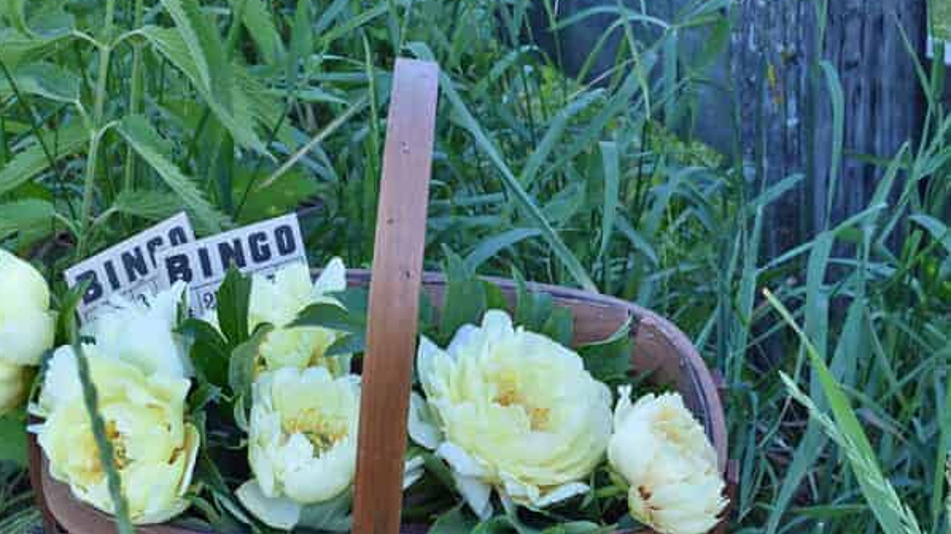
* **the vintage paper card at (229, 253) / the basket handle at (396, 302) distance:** 29 cm
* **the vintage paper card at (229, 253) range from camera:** 172 cm
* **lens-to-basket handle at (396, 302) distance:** 145 cm
